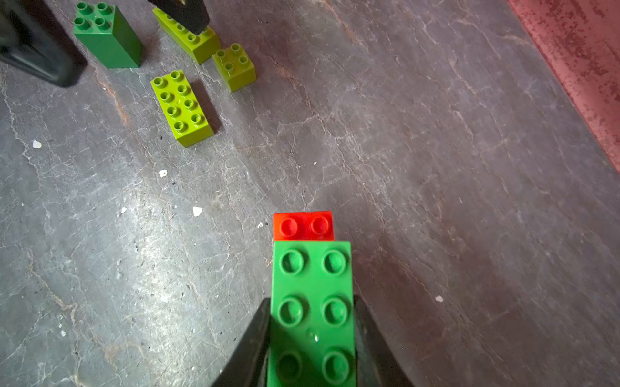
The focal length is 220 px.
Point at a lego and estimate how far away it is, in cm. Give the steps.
Position in the image: (102, 28)
Opposite edges: (90, 52), (125, 18)
Size in the image = √((125 − 90)² + (52 − 18)²) = 49 px
Physical size ≈ 4.4 cm
Depth = focal length × physical size / size in the image = 220 × 4.4 / 49 = 19.8 cm
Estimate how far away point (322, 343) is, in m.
0.077
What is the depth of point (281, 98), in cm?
24.0
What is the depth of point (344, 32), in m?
0.271
